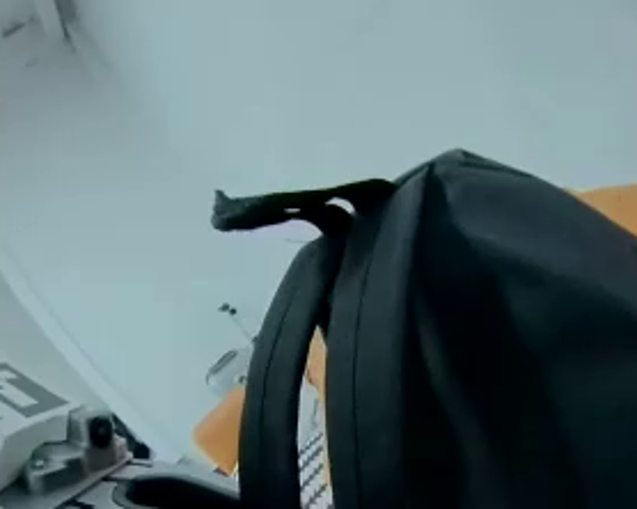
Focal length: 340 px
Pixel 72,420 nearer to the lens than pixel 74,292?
yep
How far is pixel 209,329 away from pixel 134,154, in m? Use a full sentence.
The real-world distance between pixel 209,329 and pixel 134,154 is approximately 1.11 meters.
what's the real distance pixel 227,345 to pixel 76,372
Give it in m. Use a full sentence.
Pixel 76,372 lies at a distance from pixel 227,345 of about 0.92 meters.
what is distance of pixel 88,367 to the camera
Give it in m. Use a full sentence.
The range from the camera to pixel 88,367 is 1.81 meters.
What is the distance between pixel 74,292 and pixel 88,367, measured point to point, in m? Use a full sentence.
The actual distance between pixel 74,292 and pixel 88,367 is close to 0.44 meters.
